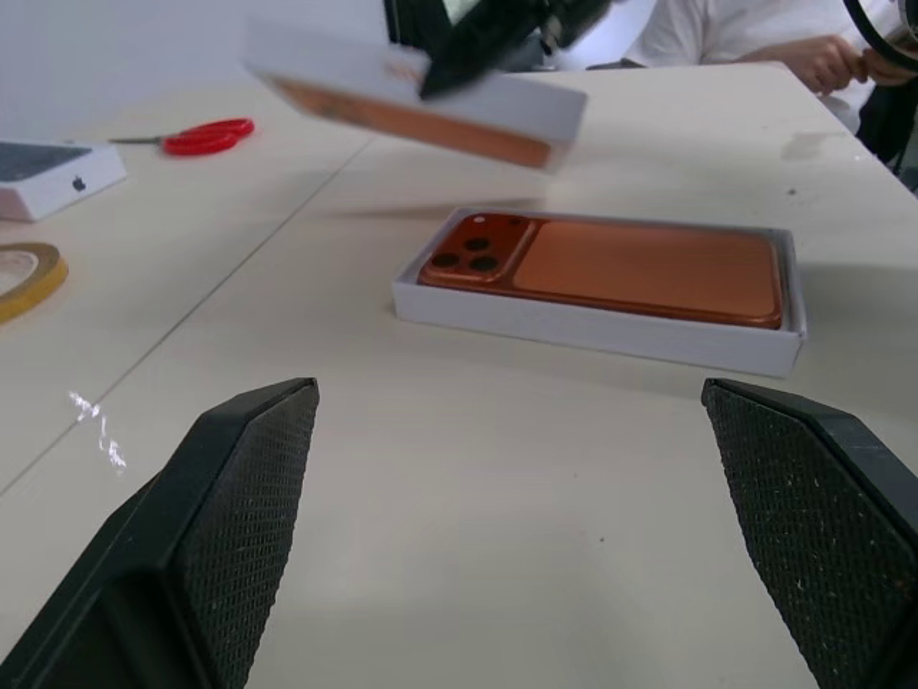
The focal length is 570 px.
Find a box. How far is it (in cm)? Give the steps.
Pixel: (518, 121)
Edge pixels: (245, 53), (575, 135)
Apparent size = sqrt((575 - 245)^2 + (135 - 53)^2) = 340 px
Real size: about 18.2 cm
Distance = focal length * real size / apparent size = 570 * 18.2 / 340 = 30.5 cm
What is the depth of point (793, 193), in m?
0.361
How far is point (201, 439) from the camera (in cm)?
7.1
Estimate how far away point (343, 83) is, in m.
0.297
